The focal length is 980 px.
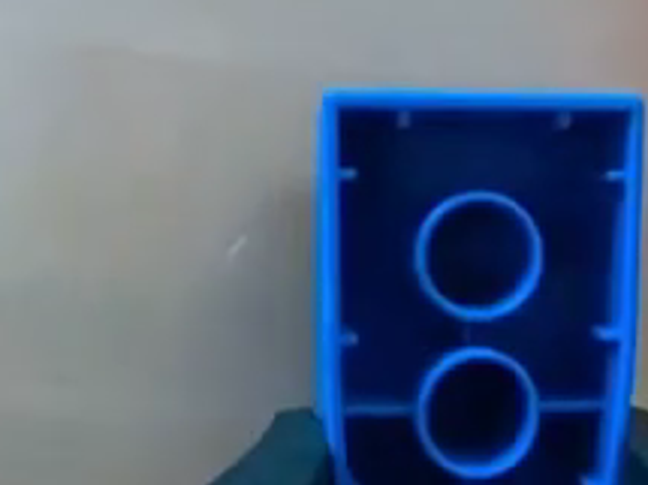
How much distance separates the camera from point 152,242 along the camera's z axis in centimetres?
11.9

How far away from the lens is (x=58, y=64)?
119 mm

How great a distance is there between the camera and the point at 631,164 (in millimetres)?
97

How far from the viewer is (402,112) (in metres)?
0.099

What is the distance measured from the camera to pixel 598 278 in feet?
0.333

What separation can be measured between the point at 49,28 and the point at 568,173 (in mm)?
63

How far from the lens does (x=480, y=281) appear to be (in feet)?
0.335

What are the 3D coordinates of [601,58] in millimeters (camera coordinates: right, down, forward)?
(34, -22, 118)

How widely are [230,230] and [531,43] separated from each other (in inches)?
1.69

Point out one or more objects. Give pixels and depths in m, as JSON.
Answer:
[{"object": "blue block", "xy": [477, 396], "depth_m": 0.102}]

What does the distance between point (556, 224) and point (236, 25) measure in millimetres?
45

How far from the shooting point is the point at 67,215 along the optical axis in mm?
119

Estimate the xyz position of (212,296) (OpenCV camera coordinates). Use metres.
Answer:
(-0.013, 0.007, 0.119)

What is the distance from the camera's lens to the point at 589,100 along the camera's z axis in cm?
9.7
